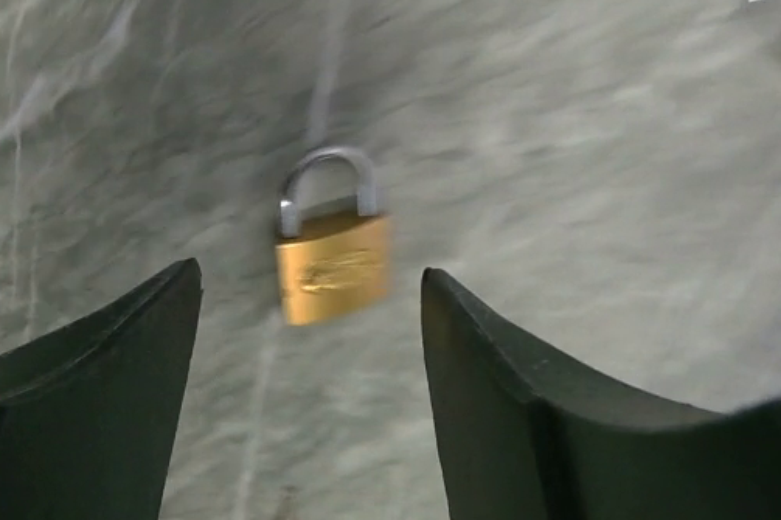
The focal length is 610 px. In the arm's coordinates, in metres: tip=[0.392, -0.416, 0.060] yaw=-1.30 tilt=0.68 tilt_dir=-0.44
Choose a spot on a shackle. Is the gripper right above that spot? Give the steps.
Shackle: at (291, 221)
Going straight down, the gripper lands at: (250, 216)
Gap right in the picture: about 0.013 m
Gap up in the picture: about -0.004 m
Picture right, in the arm's axes = (cos(yaw), sin(yaw)) = (cos(-1.30), sin(-1.30)) = (0.267, -0.964)
Picture up, in the arm's axes = (-sin(yaw), cos(yaw)) = (0.964, 0.267)
Move = gap right * picture right + gap up * picture up = 0.013 * (0.267, -0.964) + (-0.004) * (0.964, 0.267) = (0.000, -0.014) m
Goal = tip + move = (0.392, -0.416) + (0.000, -0.014) = (0.392, -0.430) m
Length of the move = sqrt(0.000^2 + (-0.014)^2) = 0.014 m
Lined up (within 0.02 m)? 0.014 < 0.02, so yes
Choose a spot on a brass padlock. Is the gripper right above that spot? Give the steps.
Brass padlock: at (331, 255)
Going straight down, the gripper lands at: (250, 216)
Gap right in the picture: about 0.022 m
Gap up in the picture: about -0.013 m
Picture right, in the arm's axes = (cos(yaw), sin(yaw)) = (cos(-1.30), sin(-1.30)) = (0.267, -0.964)
Picture up, in the arm's axes = (-sin(yaw), cos(yaw)) = (0.964, 0.267)
Move = gap right * picture right + gap up * picture up = 0.022 * (0.267, -0.964) + (-0.013) * (0.964, 0.267) = (-0.007, -0.025) m
Goal = tip + move = (0.392, -0.416) + (-0.007, -0.025) = (0.385, -0.441) m
Length of the move = sqrt((-0.007)^2 + (-0.025)^2) = 0.026 m
Lined up (within 0.02 m)? 0.026 >= 0.02, so no
